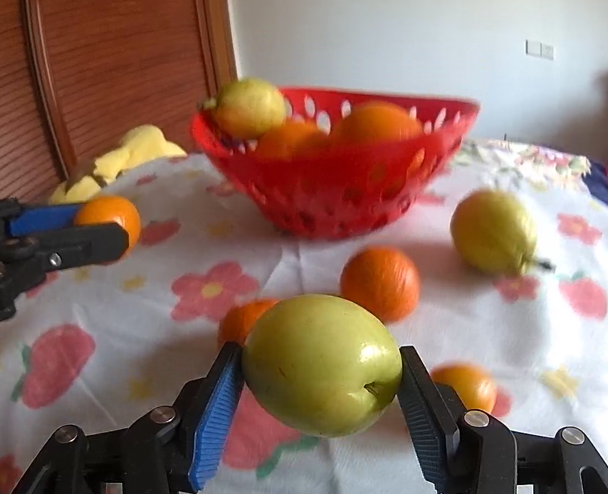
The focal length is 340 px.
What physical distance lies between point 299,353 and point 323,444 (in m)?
0.07

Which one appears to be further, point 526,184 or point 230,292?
point 526,184

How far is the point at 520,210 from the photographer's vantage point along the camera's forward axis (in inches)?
7.67

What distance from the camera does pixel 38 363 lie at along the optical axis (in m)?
0.19

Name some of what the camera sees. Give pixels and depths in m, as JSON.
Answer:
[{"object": "small mandarin", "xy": [467, 386], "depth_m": 0.126}, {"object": "yellow-green apple", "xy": [321, 365], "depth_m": 0.093}, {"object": "yellow pear", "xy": [492, 232], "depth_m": 0.196}, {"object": "wooden panelled wall", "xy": [66, 30], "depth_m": 0.614}]

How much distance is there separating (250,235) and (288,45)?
2107 mm

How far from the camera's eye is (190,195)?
38.3 centimetres

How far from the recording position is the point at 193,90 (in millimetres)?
1158

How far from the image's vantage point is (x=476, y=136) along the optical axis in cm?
181.6

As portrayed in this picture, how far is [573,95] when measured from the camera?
1.38 meters

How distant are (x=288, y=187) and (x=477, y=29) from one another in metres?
1.96

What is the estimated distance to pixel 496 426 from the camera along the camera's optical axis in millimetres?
66

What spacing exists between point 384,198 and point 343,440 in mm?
157

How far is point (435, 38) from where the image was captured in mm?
1586

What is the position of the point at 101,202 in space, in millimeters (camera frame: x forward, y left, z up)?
(153, 103, 23)

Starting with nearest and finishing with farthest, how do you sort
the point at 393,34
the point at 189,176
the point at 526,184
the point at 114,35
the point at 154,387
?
1. the point at 154,387
2. the point at 526,184
3. the point at 189,176
4. the point at 114,35
5. the point at 393,34

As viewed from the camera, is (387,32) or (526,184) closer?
(526,184)

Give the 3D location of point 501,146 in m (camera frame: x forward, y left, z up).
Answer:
(1.107, -0.741, 0.386)
